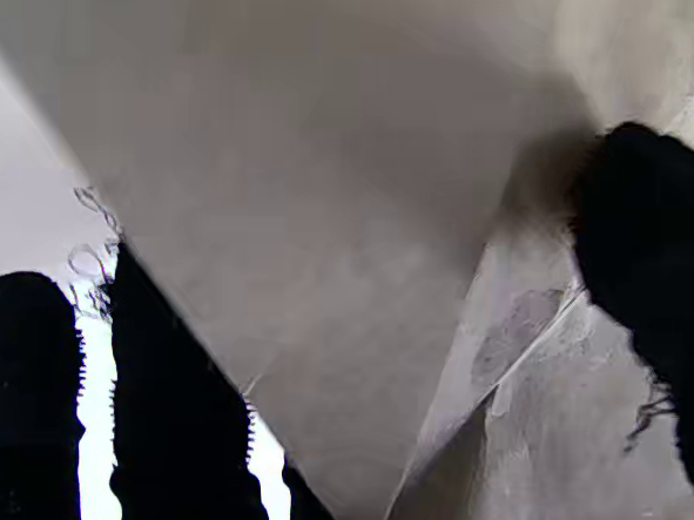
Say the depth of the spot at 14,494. 88 millimeters.
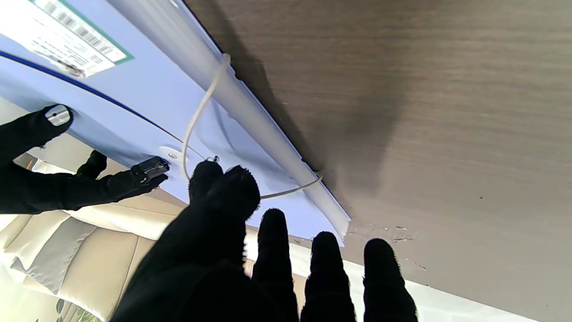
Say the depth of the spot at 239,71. 121 millimeters.
